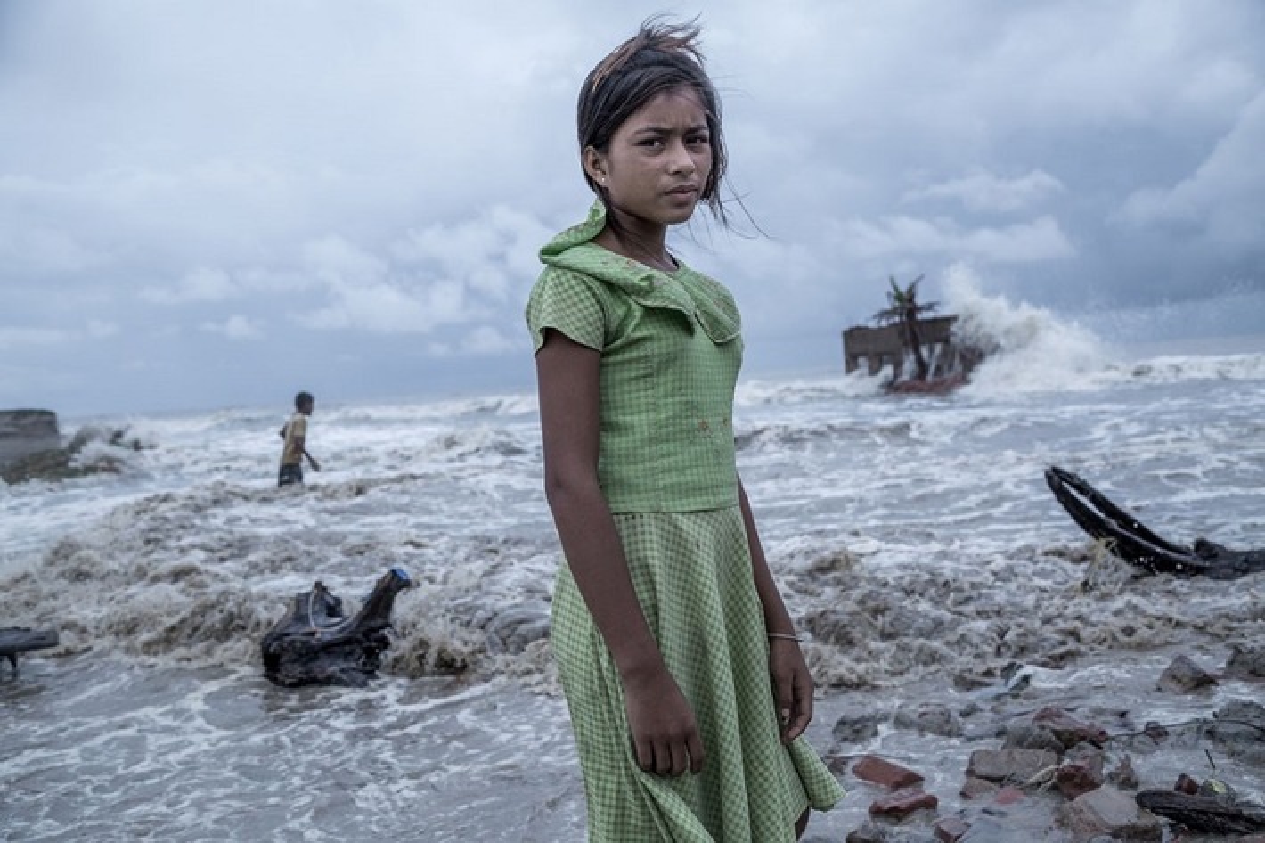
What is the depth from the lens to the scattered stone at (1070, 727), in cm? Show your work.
Edges: (1033, 715), (1103, 746)
True span across the view ≈ 22.7 cm
Span in the image = √((1103 − 1033)² + (746 − 715)²) = 77 px
Focal length ≈ 990 px
Depth = focal length × true span / span in the image = 990 × 22.7 / 77 = 291.9 cm
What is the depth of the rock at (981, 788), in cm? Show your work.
Edges: (961, 785), (995, 791)
True span across the view ≈ 9.6 cm
Span in the image = √((995 − 961)² + (791 − 785)²) = 35 px
Depth = focal length × true span / span in the image = 990 × 9.6 / 35 = 271.5 cm
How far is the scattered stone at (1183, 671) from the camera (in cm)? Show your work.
Edges: (1157, 682), (1217, 682)
True span across the view ≈ 21.3 cm
Span in the image = 1217 − 1157 = 60 px
Depth = focal length × true span / span in the image = 990 × 21.3 / 60 = 351.4 cm
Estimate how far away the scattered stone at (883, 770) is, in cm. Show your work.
Edges: (856, 760), (922, 783)
True span across the view ≈ 20.5 cm
Span in the image = √((922 − 856)² + (783 − 760)²) = 70 px
Depth = focal length × true span / span in the image = 990 × 20.5 / 70 = 289.9 cm
